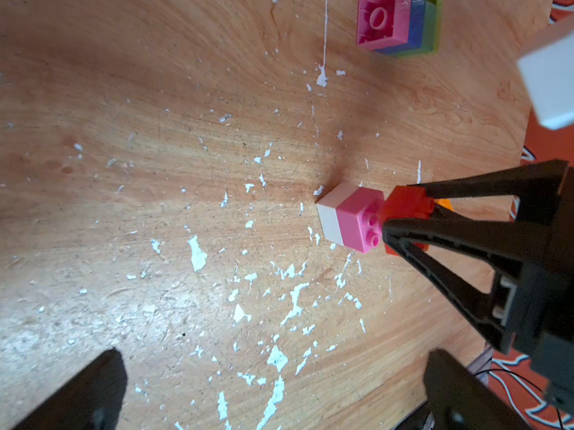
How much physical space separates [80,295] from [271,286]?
11.6cm

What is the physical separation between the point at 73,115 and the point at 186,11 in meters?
0.072

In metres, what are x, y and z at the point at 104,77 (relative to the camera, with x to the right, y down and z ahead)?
(-0.080, -0.057, 0.126)

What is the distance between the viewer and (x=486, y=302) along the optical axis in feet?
0.562

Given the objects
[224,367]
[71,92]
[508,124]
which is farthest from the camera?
[508,124]

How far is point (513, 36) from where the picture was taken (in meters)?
0.440

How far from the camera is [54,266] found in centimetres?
13.0

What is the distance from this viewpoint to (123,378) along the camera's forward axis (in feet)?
0.326

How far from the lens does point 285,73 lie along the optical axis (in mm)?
190

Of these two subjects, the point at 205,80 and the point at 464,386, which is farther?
the point at 205,80

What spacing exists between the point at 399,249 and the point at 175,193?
5.72 inches

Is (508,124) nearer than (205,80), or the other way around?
(205,80)

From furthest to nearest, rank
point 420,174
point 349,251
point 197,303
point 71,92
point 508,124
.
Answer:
point 508,124
point 420,174
point 349,251
point 197,303
point 71,92

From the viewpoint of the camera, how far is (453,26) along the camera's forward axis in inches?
12.63

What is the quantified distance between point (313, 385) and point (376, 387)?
0.115 m

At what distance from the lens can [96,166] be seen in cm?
13.2

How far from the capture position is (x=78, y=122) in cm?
12.4

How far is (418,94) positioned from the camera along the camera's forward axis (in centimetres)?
30.0

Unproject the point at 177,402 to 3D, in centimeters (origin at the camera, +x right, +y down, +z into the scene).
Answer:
(-6.5, 10.3, 18.7)

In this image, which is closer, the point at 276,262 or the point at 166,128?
the point at 166,128

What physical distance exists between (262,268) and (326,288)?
73mm

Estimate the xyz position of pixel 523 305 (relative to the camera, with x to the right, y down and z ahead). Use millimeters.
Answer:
(103, 36, 142)

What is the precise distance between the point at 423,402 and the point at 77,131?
1.724 feet
